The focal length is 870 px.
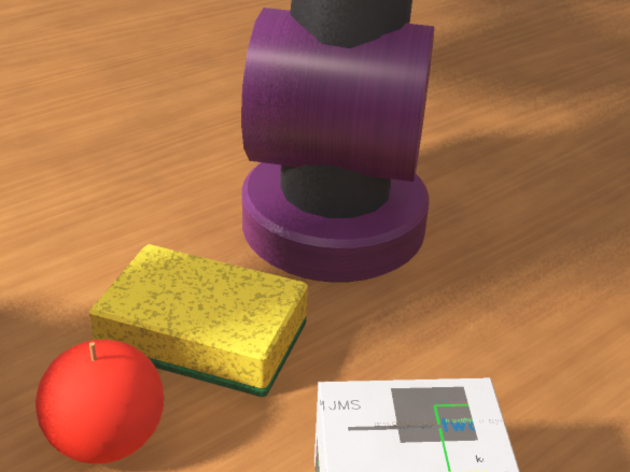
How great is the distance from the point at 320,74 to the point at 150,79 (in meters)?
0.331

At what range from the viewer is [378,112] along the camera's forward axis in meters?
0.504

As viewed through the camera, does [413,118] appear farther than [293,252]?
No

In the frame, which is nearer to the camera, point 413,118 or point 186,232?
point 413,118

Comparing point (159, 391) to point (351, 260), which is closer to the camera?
point (159, 391)

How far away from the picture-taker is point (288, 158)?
0.541 metres

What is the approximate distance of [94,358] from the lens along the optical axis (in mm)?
419

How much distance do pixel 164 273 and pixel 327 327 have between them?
0.104 metres

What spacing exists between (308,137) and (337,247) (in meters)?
0.074

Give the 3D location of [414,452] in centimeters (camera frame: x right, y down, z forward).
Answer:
(4.4, 9.5, 38.0)

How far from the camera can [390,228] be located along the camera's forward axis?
557 mm

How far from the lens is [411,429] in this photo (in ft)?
1.280

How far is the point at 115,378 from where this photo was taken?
415 millimetres

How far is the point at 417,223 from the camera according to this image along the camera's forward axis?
0.569 metres

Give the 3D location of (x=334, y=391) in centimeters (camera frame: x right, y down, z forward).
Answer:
(0.9, 7.4, 40.8)

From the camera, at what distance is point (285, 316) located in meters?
0.489

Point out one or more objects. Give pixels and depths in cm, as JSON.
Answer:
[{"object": "sponge", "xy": [204, 317], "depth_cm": 48.6}]

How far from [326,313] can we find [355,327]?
22 millimetres
